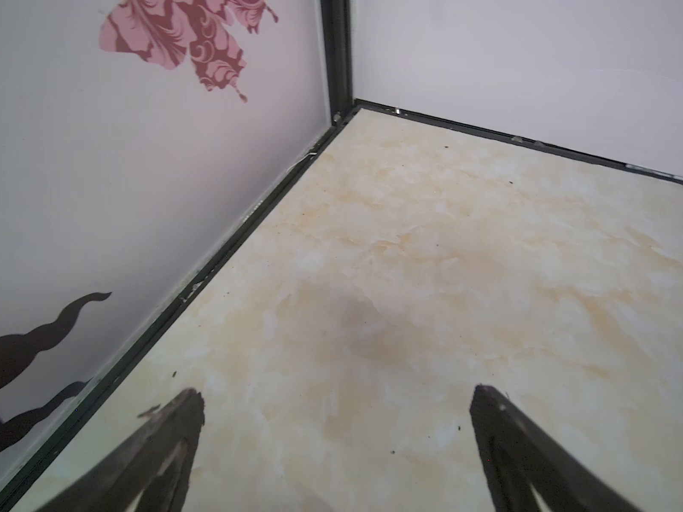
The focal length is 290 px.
Please tell me the depth of point (x=273, y=454) as seen from the camera.
A) 7.8 inches B) 11.5 inches C) 16.8 inches D) 24.7 inches
A
is point (x=567, y=445) closer than 4 inches to the camera
A) No B) Yes
A
How far do you reckon point (x=666, y=131) is from point (x=623, y=181)?
A) 5.8 inches B) 23.2 inches C) 2.9 inches D) 11.6 inches
C
Looking at this photo, what's the depth of point (x=613, y=121)?
A) 13.1 inches B) 9.0 inches
A
Let me check the distance from point (x=202, y=140) to point (x=273, y=454).
A) 10.7 inches B) 19.2 inches
A
Checking: how far is point (x=613, y=121) from point (x=307, y=74)?
A) 14.8 inches B) 31.1 inches
A
Depth estimate for point (x=202, y=140), please.
A) 20.5 inches B) 11.2 inches
B
